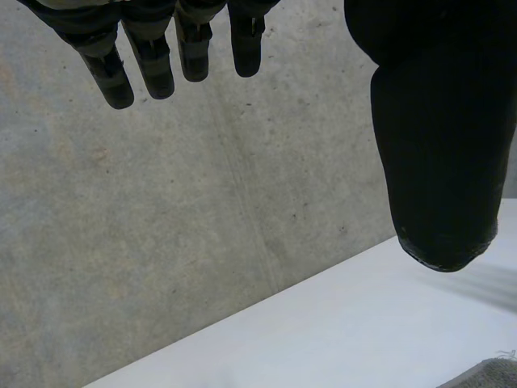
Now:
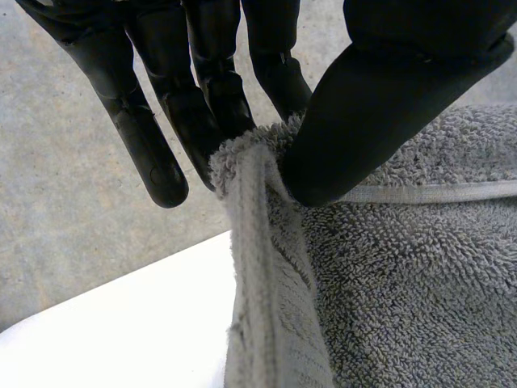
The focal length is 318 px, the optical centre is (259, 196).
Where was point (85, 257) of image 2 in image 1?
[92, 348]
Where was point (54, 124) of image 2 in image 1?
[72, 225]
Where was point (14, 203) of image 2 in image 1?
[30, 299]
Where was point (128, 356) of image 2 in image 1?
out of view
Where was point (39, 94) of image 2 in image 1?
[60, 199]
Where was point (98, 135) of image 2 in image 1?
[112, 233]
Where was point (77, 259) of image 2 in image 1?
[84, 350]
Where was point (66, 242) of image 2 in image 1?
[75, 334]
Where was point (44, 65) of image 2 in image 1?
[66, 173]
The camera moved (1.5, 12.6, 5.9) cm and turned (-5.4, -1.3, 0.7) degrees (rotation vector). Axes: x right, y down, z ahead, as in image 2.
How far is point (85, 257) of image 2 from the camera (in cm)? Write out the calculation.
In image 1: (92, 348)
Lens distortion: small
With the camera's turn undone = (92, 348) rotated by (5.4, 1.3, -0.7) degrees = (109, 313)
Disparity in y = 313 − 257 = 56 px
Pixels from centre = 313 − 196 = 117 px
Depth = (focal length × move down − pixels from centre × move ahead) ÷ disparity = (318 × 12.6 − 117 × 5.9) ÷ 56 = (4006.8 − 690.3) ÷ 56 = 3316.5 ÷ 56 = 59.2 cm
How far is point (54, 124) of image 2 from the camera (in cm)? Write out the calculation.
In image 1: (72, 225)
Lens distortion: small
With the camera's turn undone = (72, 225) rotated by (5.4, 1.3, -0.7) degrees = (83, 197)
Disparity in y = 197 − 124 = 73 px
Pixels from centre = 197 − 196 = 1 px
Depth = (focal length × move down − pixels from centre × move ahead) ÷ disparity = (318 × 12.6 − 1 × 5.9) ÷ 73 = (4006.8 − 5.9) ÷ 73 = 4000.9 ÷ 73 = 54.8 cm
